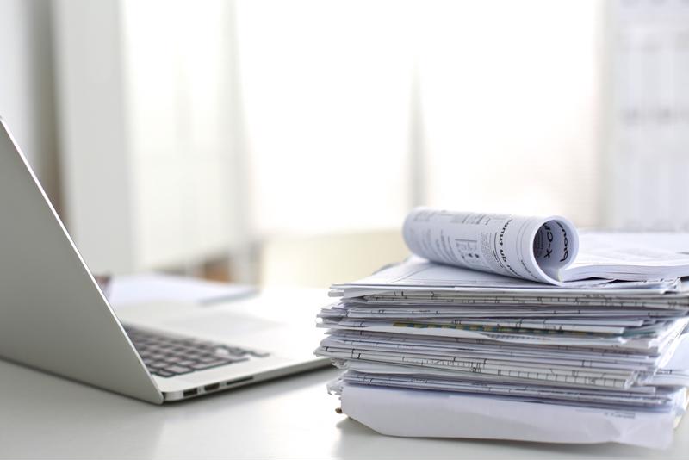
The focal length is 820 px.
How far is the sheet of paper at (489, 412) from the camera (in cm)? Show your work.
Endpoints: (340, 408), (674, 434)
Actual span ≈ 24.9 cm
Span in the image = sqrt((674 - 340)^2 + (434 - 408)^2) = 335 px
Depth = focal length * actual span / span in the image = 820 * 24.9 / 335 = 60.9 cm
